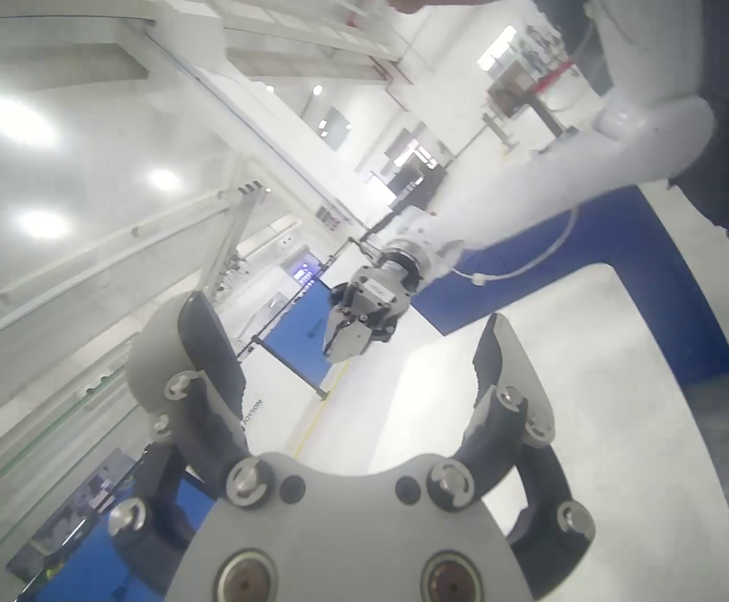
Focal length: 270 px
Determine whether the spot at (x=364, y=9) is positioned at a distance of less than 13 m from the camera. Yes.
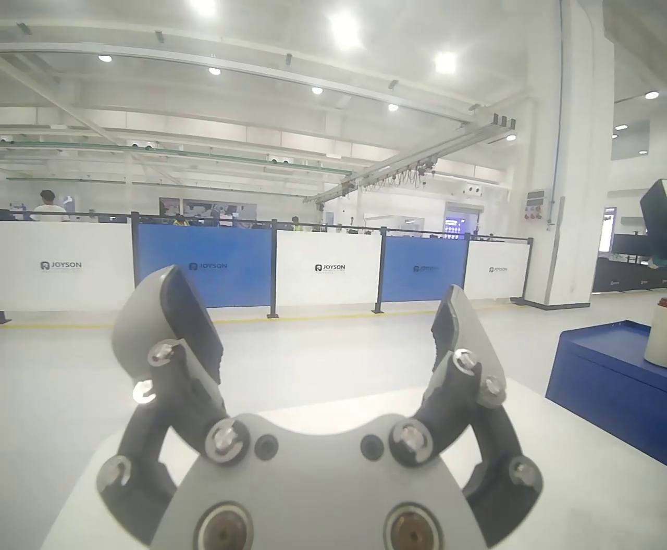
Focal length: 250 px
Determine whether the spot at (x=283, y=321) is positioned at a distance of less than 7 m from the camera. Yes.
